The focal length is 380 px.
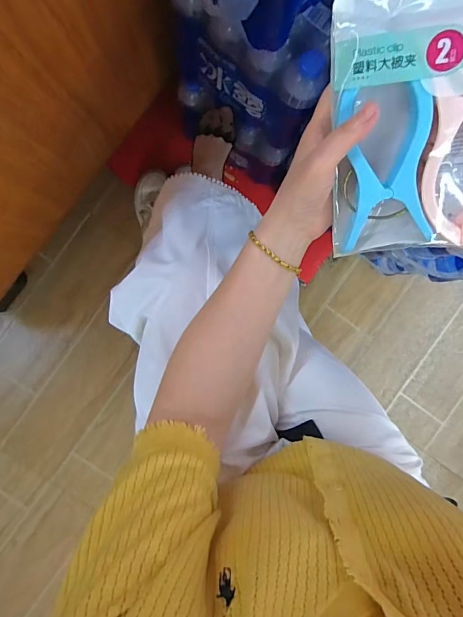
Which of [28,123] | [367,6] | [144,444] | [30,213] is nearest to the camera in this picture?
[367,6]

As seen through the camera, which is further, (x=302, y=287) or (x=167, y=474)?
(x=302, y=287)

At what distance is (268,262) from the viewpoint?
0.327 m

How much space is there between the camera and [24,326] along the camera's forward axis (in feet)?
3.106

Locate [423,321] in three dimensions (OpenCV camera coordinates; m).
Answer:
(0.508, 0.030, 0.989)

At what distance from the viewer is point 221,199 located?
514 millimetres

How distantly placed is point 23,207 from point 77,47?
0.932 ft

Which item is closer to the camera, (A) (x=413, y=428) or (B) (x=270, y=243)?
(B) (x=270, y=243)

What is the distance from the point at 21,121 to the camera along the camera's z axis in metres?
0.505

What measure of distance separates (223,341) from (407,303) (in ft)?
2.618

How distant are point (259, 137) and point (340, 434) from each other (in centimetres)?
56.8

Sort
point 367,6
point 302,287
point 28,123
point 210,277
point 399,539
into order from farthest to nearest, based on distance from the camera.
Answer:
point 302,287, point 28,123, point 210,277, point 399,539, point 367,6

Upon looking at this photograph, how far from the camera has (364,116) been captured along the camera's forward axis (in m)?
0.255

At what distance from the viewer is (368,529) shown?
0.300 m

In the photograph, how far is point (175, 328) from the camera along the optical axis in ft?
1.291

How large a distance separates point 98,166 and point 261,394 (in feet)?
2.044

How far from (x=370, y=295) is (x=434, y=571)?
0.788 metres

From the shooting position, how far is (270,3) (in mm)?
393

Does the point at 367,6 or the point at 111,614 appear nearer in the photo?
the point at 111,614

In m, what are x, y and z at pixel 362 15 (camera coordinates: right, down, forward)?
(0.088, -0.196, 0.243)

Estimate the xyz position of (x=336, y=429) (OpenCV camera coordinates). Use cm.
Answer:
(13.2, 14.8, 47.9)

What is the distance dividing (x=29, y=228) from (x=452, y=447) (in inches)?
45.48

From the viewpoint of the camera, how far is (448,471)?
3.344 ft
